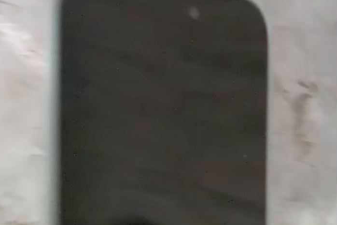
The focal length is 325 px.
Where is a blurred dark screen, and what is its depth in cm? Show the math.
Position in the image: (164, 153)
Opposite edges: (57, 202), (265, 205)
Apparent size = sqrt((265 - 57)^2 + (205 - 202)^2) = 208 px
Actual size: about 10.0 cm
Distance from the camera = focal length * actual size / apparent size = 325 * 10.0 / 208 = 15.6 cm
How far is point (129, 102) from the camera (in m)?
0.158
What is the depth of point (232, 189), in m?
0.157
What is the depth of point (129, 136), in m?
0.158
